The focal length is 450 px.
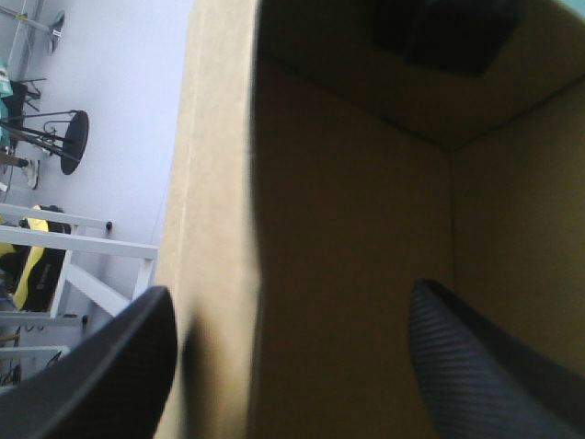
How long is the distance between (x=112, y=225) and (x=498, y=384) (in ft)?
10.543

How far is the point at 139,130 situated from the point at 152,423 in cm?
314.9

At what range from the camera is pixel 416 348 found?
0.116m

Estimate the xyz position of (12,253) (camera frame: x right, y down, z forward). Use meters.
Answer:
(-2.125, 0.256, 3.486)

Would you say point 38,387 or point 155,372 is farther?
point 155,372

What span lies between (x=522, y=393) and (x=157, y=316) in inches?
2.89

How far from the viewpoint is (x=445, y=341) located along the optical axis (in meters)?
0.097

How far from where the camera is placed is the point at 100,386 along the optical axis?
77 mm

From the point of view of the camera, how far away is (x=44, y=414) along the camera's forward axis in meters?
0.066

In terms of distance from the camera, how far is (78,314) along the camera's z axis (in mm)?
3172

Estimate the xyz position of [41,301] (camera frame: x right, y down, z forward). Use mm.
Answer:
(-1798, 585, 3315)

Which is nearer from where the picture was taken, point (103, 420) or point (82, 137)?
point (103, 420)

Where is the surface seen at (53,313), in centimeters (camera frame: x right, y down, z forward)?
(-166.8, 65.4, 323.3)

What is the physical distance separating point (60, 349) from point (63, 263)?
0.585 meters

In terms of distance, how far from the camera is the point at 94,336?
0.091 meters

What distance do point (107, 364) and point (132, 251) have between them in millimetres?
2384

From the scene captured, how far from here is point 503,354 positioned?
0.083 meters

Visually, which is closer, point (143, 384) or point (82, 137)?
point (143, 384)

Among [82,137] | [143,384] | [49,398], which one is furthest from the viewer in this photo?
[82,137]

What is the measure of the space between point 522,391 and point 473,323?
0.078ft

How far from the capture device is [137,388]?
9.5 centimetres

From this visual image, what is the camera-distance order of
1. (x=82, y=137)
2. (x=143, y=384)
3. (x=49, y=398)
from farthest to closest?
(x=82, y=137) > (x=143, y=384) > (x=49, y=398)

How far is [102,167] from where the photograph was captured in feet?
10.830
